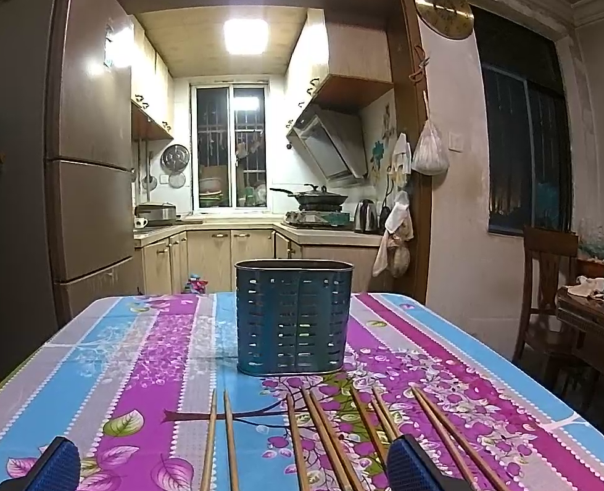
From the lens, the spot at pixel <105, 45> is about 1.08 m away.
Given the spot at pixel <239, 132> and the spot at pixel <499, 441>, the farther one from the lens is the spot at pixel <239, 132>.
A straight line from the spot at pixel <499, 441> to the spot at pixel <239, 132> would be 3.84 m long.
